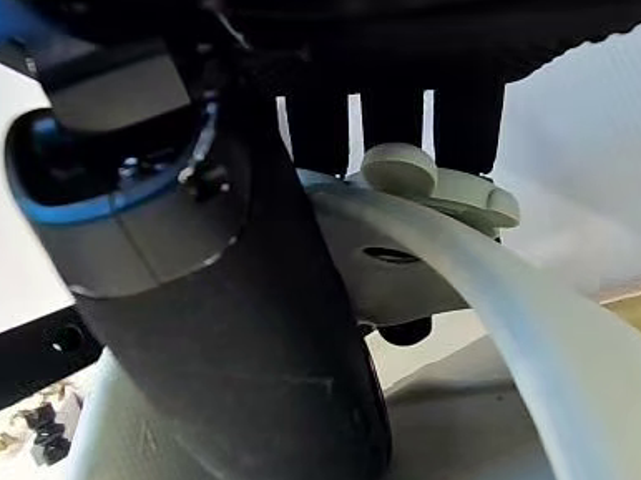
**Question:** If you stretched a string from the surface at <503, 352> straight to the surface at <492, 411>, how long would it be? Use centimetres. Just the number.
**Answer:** 4.6

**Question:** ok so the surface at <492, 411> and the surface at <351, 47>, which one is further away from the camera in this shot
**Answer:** surface at <492, 411>

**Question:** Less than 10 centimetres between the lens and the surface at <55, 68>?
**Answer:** yes

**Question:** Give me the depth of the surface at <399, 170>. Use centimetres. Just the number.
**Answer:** 9.4

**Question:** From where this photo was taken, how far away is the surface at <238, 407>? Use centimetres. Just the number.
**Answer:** 7.0

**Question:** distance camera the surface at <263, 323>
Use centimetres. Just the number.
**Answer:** 6.2

